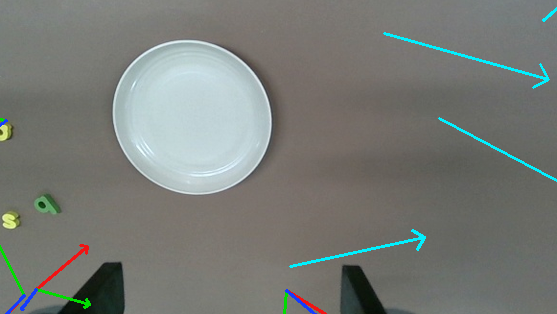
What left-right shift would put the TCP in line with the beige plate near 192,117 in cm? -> 7.4 cm left.
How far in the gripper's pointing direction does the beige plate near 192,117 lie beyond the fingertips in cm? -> 32.5 cm.
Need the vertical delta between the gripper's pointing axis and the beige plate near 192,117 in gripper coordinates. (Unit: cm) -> 4.9 cm up.
